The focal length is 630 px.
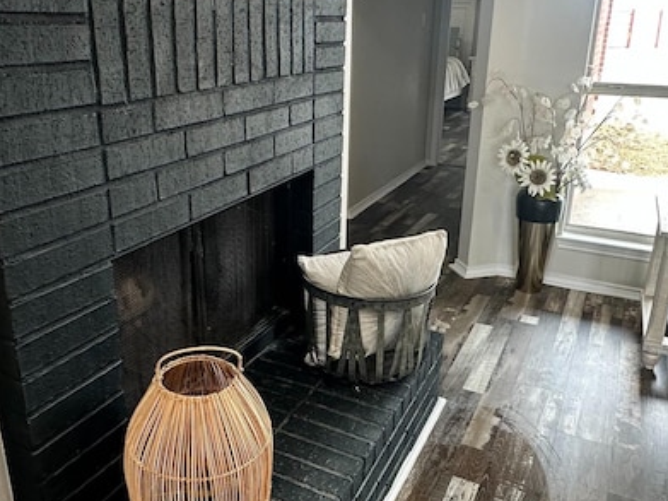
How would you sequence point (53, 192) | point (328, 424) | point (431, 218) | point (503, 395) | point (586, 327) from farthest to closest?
point (431, 218)
point (586, 327)
point (503, 395)
point (328, 424)
point (53, 192)

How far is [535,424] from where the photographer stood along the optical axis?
7.32ft

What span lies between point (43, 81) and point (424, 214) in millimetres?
3626

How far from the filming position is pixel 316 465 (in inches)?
61.4

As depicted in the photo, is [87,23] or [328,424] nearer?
[87,23]

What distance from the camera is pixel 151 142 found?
49.6 inches

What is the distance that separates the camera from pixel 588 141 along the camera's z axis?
10.2ft

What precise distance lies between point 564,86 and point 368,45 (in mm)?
1456

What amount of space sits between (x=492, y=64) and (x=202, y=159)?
2.06 metres

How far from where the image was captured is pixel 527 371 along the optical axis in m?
2.55

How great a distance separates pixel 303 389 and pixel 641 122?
2185 millimetres

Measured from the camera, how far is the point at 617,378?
2520 mm

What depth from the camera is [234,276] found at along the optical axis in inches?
73.1

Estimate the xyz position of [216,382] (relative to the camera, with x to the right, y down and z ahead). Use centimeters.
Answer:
(-25, 28, 134)

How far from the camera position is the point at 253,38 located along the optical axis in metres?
1.54

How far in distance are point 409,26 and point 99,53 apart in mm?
3922

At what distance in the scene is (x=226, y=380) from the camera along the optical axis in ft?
4.34

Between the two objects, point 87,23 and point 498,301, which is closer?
point 87,23

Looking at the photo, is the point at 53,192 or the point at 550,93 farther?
the point at 550,93

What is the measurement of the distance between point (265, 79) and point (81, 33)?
25.3 inches

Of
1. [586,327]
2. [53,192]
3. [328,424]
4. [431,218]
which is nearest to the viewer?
[53,192]

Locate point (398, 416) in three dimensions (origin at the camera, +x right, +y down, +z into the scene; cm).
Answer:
(18, 47, 184)

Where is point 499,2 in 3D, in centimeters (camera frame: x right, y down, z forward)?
(78, -117, 296)
